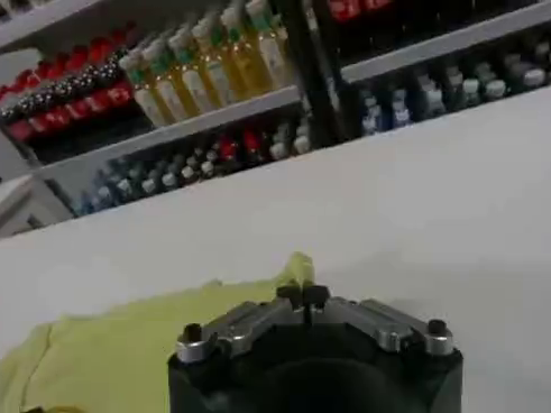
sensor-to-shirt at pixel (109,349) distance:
30.1 centimeters
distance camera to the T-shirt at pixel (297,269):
28.6 centimeters
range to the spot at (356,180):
37.5 centimeters
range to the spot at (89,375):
28.7 centimeters
